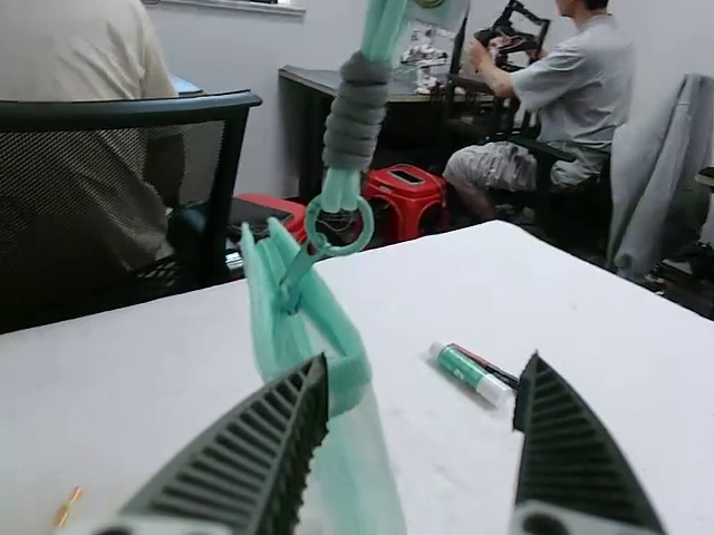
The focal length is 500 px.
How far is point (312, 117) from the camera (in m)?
2.451
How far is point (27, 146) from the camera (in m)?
0.503
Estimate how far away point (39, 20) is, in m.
0.611
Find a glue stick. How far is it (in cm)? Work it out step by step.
Position in the image: (450, 359)
Opposite edges: (432, 343), (503, 400)
Size in the image = √((503 − 432)² + (400 − 343)²) = 91 px
Physical size ≈ 8.5 cm
Distance from the camera = focal length × physical size / size in the image = 500 × 8.5 / 91 = 46.7 cm
